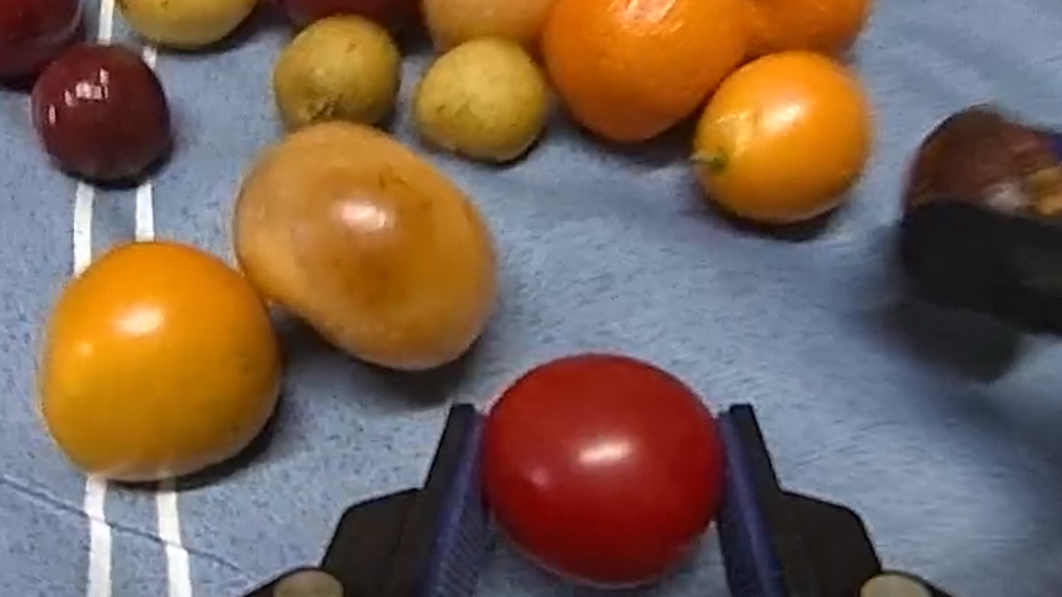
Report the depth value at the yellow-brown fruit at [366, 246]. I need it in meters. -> Depth: 0.126 meters.
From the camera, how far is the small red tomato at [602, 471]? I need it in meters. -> Estimated at 0.102 meters.
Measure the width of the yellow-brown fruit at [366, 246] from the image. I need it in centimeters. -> Close to 3.1 centimeters.
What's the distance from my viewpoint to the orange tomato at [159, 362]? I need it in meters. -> Around 0.117 meters.
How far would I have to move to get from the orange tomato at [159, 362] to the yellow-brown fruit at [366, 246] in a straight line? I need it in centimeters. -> Estimated: 3.6 centimeters.
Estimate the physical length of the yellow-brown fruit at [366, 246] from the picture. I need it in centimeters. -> Somewhere around 4.4 centimeters.
